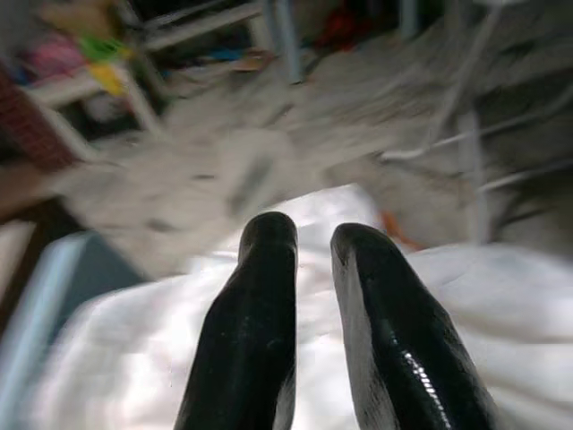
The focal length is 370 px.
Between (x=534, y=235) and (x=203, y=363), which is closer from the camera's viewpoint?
(x=203, y=363)

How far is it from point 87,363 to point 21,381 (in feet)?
0.273

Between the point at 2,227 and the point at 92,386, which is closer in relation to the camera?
the point at 92,386

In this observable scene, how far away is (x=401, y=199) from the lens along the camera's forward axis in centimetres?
106.7

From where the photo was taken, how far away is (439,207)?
3.327ft

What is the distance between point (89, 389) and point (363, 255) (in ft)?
0.673

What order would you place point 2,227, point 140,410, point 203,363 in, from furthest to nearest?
1. point 2,227
2. point 140,410
3. point 203,363

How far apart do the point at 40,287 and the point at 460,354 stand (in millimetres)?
359

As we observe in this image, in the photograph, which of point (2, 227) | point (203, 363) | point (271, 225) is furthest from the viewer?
point (2, 227)

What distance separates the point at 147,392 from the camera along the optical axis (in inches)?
7.68

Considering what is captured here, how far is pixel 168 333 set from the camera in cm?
22.0

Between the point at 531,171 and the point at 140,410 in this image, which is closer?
the point at 140,410

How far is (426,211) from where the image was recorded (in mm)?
1013

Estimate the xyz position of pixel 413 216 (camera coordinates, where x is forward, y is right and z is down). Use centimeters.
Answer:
(100.9, 35.2, 0.6)

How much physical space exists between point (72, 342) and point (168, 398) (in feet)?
0.252

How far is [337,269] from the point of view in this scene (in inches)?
3.76

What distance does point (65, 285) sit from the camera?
31.7 centimetres

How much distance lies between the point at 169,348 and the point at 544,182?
1.131 metres

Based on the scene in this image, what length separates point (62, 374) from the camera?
206mm

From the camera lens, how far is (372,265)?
7.0 centimetres

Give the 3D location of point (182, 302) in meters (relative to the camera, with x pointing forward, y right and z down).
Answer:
(0.240, -0.071, 0.059)

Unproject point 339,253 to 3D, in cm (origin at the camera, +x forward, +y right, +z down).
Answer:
(8.8, 1.3, 1.0)

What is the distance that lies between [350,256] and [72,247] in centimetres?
35.8
